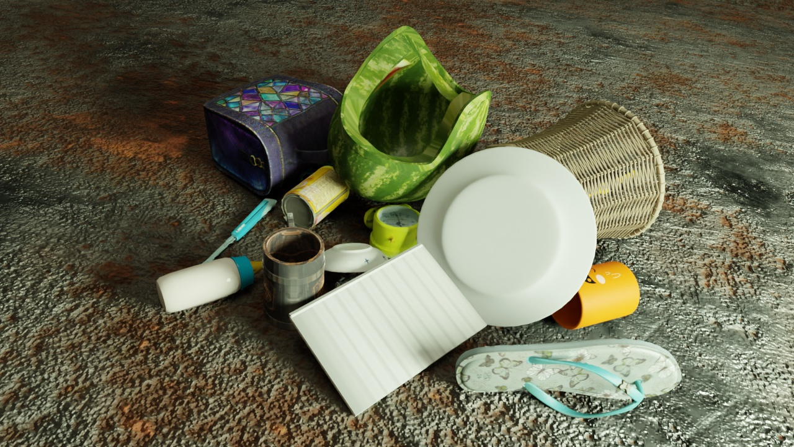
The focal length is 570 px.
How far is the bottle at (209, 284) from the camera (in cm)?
74.8
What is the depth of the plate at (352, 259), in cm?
80.0
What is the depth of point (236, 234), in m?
0.85
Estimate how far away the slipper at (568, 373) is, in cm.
65.0
